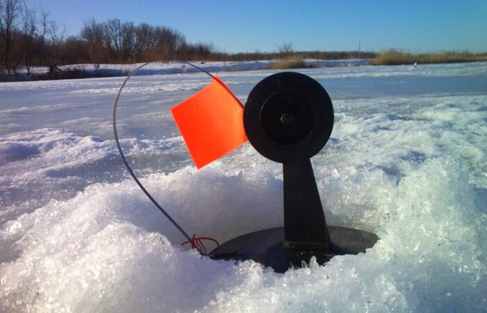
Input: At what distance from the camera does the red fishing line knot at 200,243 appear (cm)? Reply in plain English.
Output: The depth of the red fishing line knot at 200,243 is 58 centimetres.
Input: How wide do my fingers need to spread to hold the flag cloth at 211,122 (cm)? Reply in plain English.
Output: Edge to edge, the flag cloth at 211,122 spans 6 centimetres.
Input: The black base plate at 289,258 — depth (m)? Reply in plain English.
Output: The distance from the camera to the black base plate at 289,258 is 0.50 metres.
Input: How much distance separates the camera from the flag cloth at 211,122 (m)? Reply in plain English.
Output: The camera is separated from the flag cloth at 211,122 by 0.52 metres.
